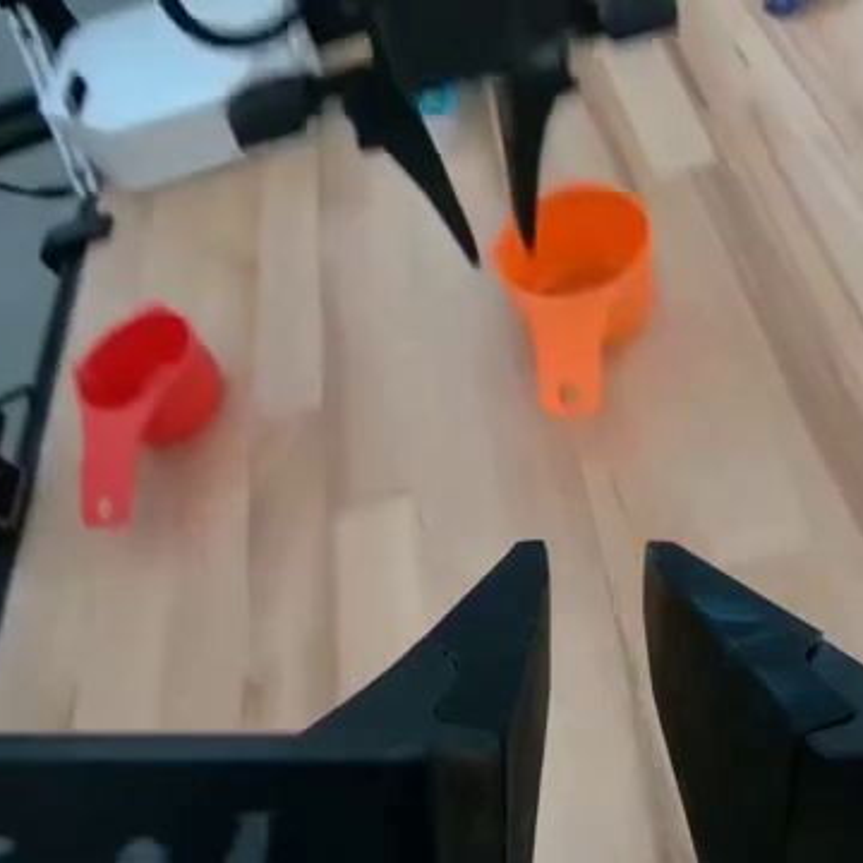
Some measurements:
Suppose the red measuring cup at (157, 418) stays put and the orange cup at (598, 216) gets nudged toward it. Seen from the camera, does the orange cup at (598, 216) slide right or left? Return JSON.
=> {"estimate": "left"}
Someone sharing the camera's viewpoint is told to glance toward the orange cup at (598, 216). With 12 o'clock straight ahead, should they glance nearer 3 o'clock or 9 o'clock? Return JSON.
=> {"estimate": "3 o'clock"}
